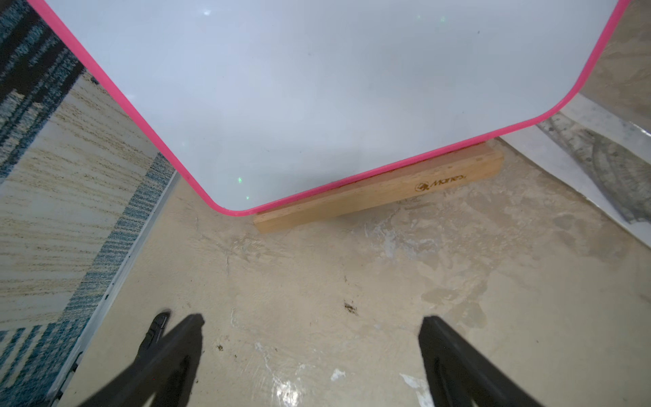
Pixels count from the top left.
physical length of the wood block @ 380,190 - 7.3 in
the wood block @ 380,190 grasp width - 0.9 in
